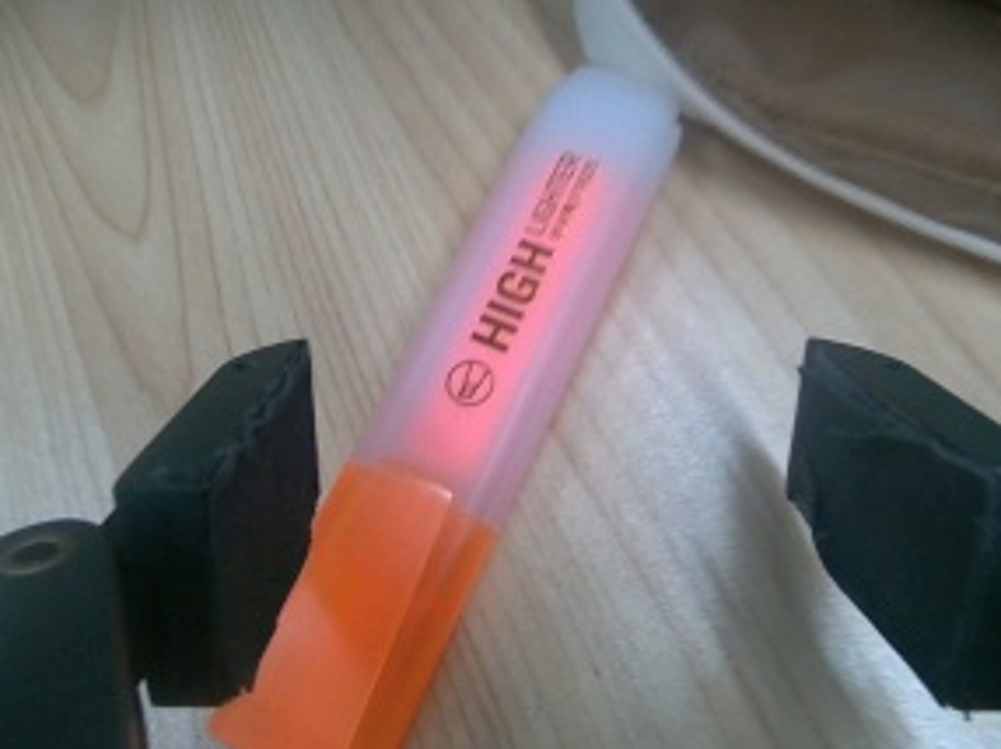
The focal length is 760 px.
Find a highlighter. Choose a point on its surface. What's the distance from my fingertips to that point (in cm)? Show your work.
Where the fingertips would meet: pixel (549, 389), depth ≈ 11.2 cm
Highlighter: pixel (414, 512), depth ≈ 10.4 cm
Forward = object depth − fingertip depth = 10.4 − 11.2 = -0.8 cm
Right of the fingertips ≈ -1.9 cm
Down from the fingertips ≈ 1.6 cm
Distance = √(forward² + right² + down²) = √((-0.8)² + (-1.9)² + 1.6²) = 2.6 cm
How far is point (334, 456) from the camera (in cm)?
12.4
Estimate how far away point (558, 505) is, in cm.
11.7
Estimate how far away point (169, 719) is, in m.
0.09
